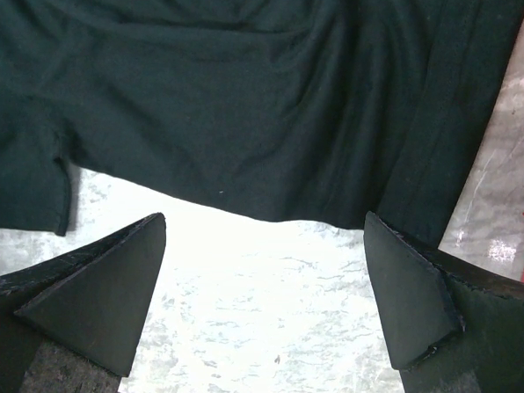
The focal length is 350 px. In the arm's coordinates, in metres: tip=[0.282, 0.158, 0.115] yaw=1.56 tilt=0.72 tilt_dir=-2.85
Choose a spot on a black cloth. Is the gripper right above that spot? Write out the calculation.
Black cloth: pixel (272, 96)
Spot straight below the gripper: (305, 180)
Gap right in the image ≈ -0.024 m
Gap up in the image ≈ 0.058 m
Image right, in the arm's axes = (cos(yaw), sin(yaw)) = (cos(1.56), sin(1.56)) = (0.011, 1.000)
Image up, in the arm's axes = (-sin(yaw), cos(yaw)) = (-1.000, 0.011)
Move = gap right × image right + gap up × image up = -0.024 × (0.011, 1.000) + 0.058 × (-1.000, 0.011) = (-0.058, -0.023) m
Goal = tip + move = (0.282, 0.158) + (-0.058, -0.023) = (0.224, 0.135) m
Distance to move = √((-0.058)² + (-0.023)²) = 0.062 m
Lined up (within 0.02 m)? 0.062 ≥ 0.02, so no
